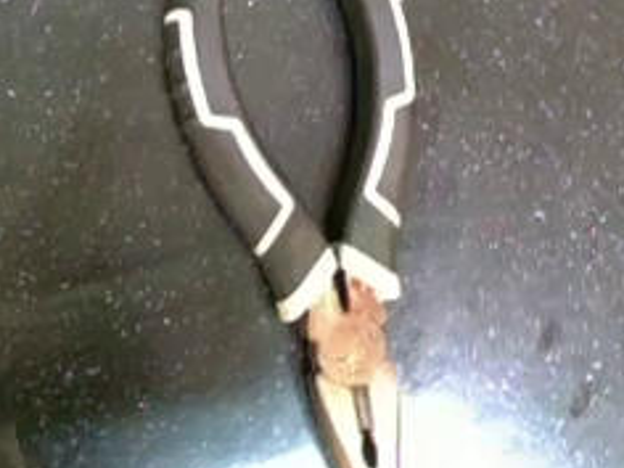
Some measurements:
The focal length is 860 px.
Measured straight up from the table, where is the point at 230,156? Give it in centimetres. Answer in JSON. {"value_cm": 1.5}
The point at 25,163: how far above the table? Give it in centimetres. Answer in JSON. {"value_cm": 0.0}
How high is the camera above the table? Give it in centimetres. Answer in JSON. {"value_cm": 20.5}
